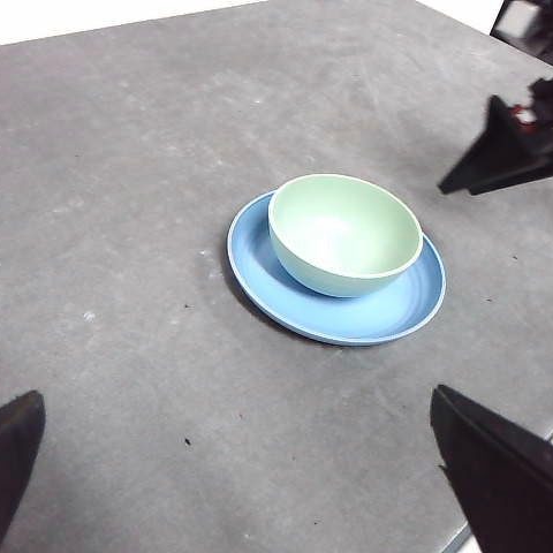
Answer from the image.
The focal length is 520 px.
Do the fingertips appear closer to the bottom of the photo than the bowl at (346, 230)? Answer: Yes.
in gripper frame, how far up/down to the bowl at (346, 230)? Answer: Down: 0.068 metres.
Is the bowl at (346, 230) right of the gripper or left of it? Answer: Right.
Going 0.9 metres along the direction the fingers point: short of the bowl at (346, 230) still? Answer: No.
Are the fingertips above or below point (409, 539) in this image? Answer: Above.
